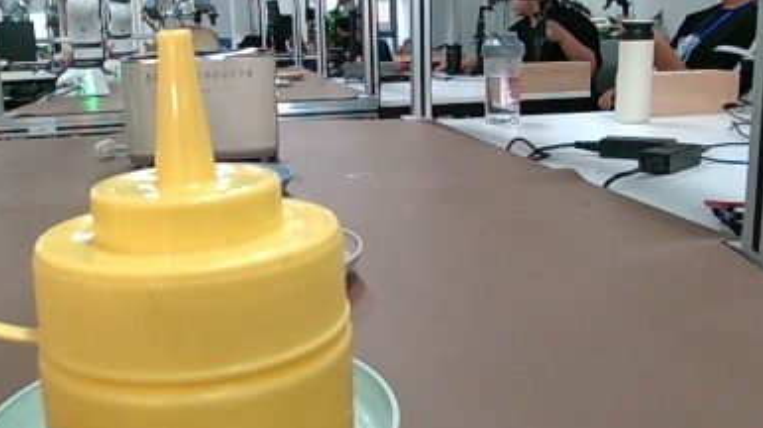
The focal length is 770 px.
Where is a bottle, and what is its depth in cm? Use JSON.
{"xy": [193, 308], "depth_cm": 13.1}
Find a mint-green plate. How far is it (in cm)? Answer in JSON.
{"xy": [16, 425], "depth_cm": 37.6}
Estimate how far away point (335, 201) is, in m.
0.94
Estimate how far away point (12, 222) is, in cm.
89.7
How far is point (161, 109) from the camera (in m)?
0.15
